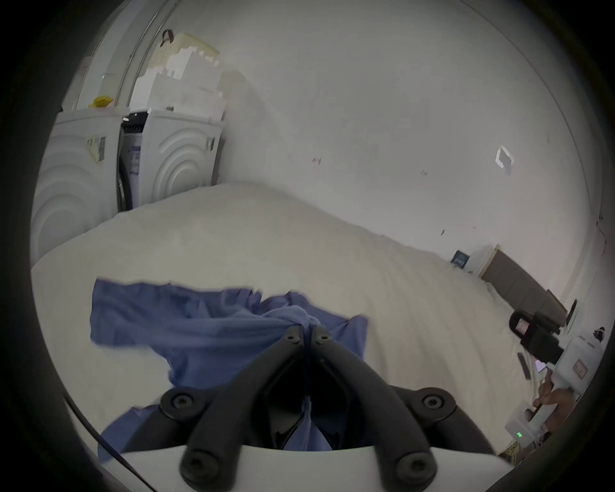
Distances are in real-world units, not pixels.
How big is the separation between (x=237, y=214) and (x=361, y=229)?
669 millimetres

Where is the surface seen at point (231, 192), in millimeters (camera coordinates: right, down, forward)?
(-354, -252, 767)

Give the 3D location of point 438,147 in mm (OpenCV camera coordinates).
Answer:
(796, -608, 818)

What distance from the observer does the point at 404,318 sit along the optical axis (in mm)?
394

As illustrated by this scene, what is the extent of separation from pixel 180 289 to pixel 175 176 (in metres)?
0.674

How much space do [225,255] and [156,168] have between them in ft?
1.765

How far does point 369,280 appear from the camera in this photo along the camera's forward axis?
49.6cm

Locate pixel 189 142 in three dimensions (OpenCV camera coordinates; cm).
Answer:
(-54.8, -48.0, 63.1)

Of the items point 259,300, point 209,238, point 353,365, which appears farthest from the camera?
point 209,238

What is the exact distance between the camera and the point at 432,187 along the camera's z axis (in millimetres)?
935

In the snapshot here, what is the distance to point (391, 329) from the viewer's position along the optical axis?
34.8 cm

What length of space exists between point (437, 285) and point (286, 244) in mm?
644

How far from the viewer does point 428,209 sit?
99.8cm

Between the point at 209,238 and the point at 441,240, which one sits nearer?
the point at 209,238

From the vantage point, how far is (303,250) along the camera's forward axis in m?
0.519

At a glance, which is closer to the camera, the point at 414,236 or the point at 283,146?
the point at 283,146

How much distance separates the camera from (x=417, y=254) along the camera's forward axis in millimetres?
944

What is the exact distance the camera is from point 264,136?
926 millimetres

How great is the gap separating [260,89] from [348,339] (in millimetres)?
1263

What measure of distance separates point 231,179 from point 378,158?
0.907 meters

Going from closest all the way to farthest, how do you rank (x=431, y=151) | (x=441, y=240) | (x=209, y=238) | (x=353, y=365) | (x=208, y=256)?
(x=353, y=365), (x=208, y=256), (x=209, y=238), (x=431, y=151), (x=441, y=240)

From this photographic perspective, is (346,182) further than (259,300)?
Yes

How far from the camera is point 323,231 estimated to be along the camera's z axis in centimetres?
71.3
